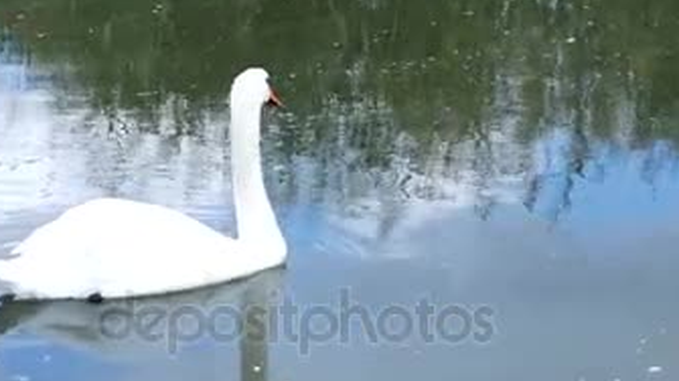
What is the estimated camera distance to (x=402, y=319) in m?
5.25

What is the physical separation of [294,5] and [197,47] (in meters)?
0.83

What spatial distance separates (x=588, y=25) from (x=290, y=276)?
10.2 ft

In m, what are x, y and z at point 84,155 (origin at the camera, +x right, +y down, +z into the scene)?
(-0.94, -0.13, 6.63)

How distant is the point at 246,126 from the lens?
573 centimetres

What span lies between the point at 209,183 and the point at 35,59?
5.96 feet

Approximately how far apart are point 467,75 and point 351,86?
50cm

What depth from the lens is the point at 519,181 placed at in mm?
6294

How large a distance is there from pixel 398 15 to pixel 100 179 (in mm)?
2517

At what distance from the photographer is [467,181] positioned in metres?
6.31

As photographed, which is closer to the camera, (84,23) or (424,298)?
(424,298)

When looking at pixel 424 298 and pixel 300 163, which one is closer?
pixel 424 298

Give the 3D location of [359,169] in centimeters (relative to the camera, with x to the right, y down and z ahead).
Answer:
(7, -8, 645)

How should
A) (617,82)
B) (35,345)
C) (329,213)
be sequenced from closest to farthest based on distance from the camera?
(35,345) → (329,213) → (617,82)

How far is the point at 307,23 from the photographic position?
837cm

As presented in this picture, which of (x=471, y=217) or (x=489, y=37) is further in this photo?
(x=489, y=37)

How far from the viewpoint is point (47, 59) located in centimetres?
788

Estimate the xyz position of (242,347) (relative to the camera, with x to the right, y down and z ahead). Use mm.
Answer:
(-279, 450, 5177)

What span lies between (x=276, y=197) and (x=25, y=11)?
2.82 metres

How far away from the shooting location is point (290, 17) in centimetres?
848

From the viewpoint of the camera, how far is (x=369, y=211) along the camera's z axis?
19.7ft

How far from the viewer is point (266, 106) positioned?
6.95 metres

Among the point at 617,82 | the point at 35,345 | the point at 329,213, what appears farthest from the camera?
the point at 617,82
